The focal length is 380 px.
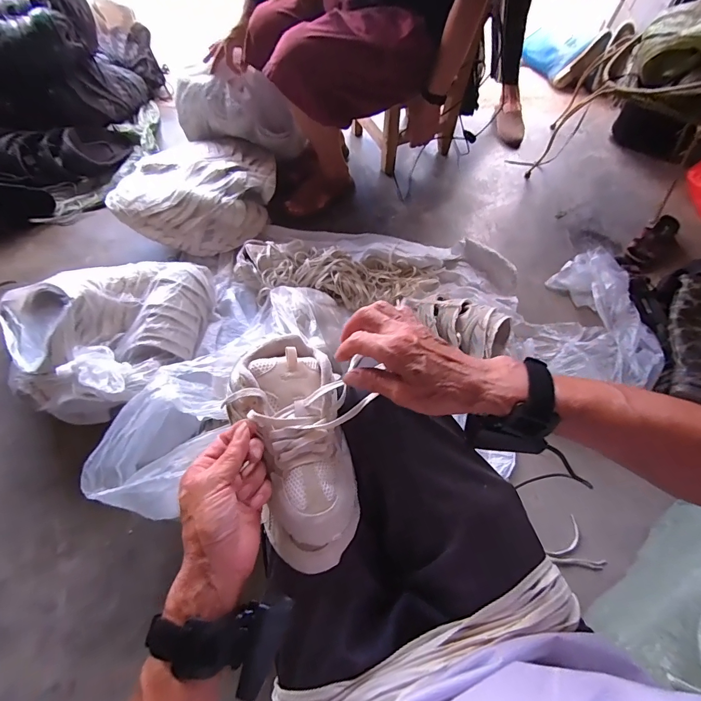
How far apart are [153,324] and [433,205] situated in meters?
0.956

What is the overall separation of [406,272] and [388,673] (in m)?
0.964

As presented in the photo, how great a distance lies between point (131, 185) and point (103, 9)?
130.1 centimetres

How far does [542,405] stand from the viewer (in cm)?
30.5

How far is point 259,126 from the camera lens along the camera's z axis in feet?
3.797

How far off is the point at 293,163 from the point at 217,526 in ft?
4.087

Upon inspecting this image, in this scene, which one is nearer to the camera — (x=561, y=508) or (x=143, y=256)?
(x=561, y=508)

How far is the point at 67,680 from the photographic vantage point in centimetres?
72.0

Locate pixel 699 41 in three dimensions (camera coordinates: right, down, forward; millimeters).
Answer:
(904, -799, 989)

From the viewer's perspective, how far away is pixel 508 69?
1.389 meters

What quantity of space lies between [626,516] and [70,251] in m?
1.681

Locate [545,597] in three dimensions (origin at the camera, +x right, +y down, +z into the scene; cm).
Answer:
(18.9, 24.0, 37.1)

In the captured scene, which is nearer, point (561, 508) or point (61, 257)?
point (561, 508)

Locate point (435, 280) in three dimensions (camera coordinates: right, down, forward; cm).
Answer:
(24.4, -20.2, 110.2)

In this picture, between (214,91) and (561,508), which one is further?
(214,91)

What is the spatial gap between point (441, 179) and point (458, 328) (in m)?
0.716

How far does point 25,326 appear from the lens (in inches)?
33.38

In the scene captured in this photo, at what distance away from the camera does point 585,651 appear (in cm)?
32.3

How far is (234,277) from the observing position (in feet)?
3.734

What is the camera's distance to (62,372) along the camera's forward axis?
30.51 inches

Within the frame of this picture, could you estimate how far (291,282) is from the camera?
1.048 metres

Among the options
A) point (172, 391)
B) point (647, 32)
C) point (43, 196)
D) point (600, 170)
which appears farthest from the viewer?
point (600, 170)

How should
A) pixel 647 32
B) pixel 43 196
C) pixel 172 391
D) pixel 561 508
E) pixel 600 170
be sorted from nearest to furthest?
pixel 172 391, pixel 561 508, pixel 647 32, pixel 43 196, pixel 600 170
